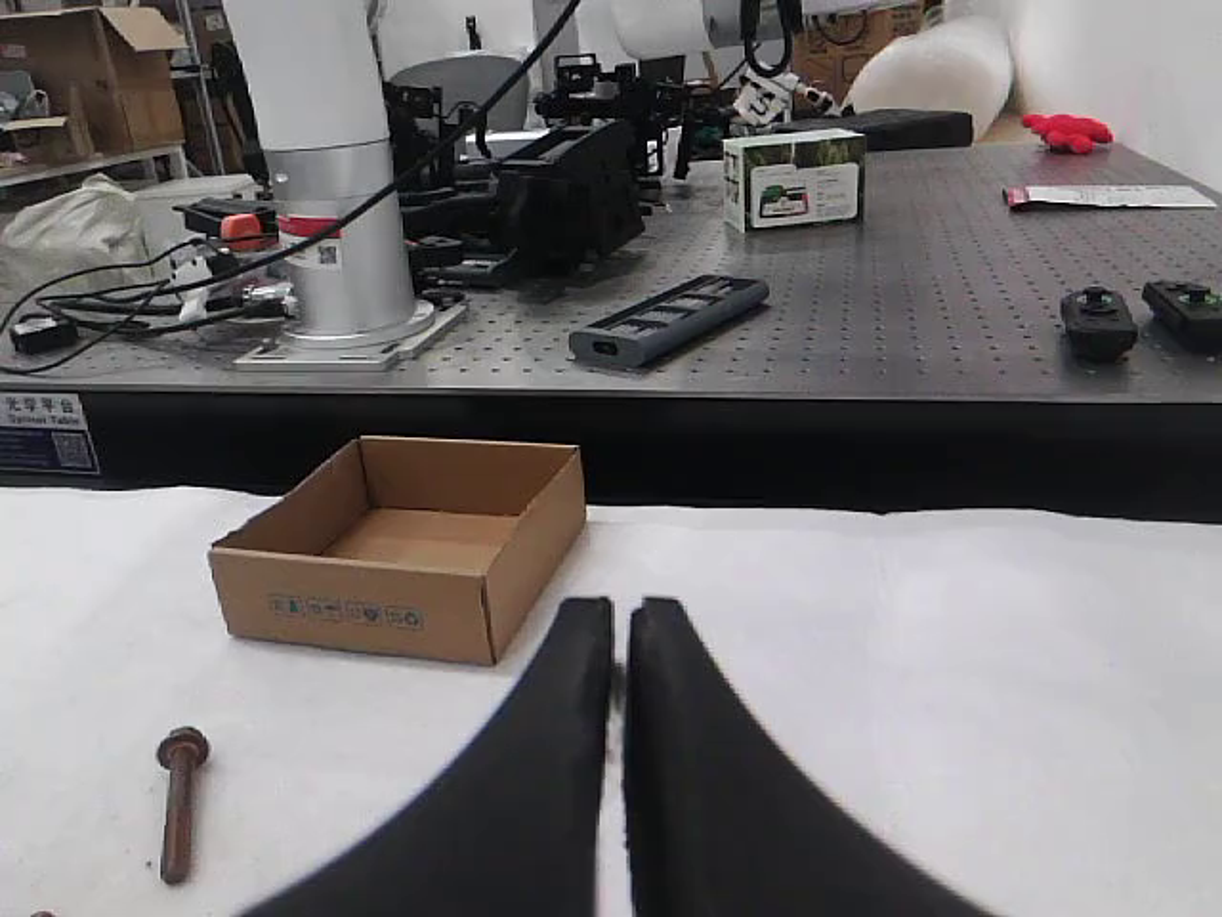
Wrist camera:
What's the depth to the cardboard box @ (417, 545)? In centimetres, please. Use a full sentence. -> The cardboard box @ (417, 545) appears at a camera distance of 55.7 cm.
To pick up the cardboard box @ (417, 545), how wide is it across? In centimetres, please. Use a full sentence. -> The breadth of the cardboard box @ (417, 545) is about 17.3 cm.
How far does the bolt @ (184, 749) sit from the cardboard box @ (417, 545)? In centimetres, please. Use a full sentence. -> Between the cardboard box @ (417, 545) and the bolt @ (184, 749), the distance is 18.3 cm.
